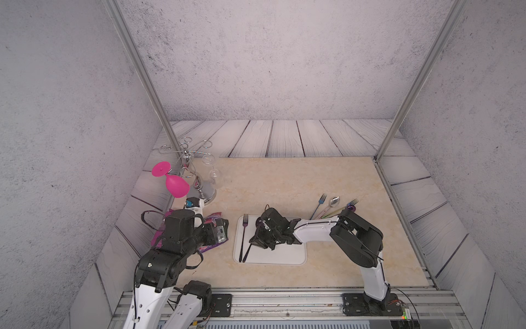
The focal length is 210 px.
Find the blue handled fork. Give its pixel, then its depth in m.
(321, 200), 1.047 m
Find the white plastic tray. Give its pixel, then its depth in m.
(281, 253), 0.862 m
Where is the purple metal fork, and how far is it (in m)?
(245, 217), 0.974 m
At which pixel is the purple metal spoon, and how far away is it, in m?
(245, 255), 0.865 m
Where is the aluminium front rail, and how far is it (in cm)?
(429, 309), 74.0 cm
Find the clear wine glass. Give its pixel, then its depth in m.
(217, 179), 0.955 m
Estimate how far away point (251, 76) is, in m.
0.915
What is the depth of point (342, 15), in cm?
74.9
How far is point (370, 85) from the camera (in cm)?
94.1
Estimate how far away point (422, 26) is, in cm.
77.5
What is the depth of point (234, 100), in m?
1.002
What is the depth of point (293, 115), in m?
1.063
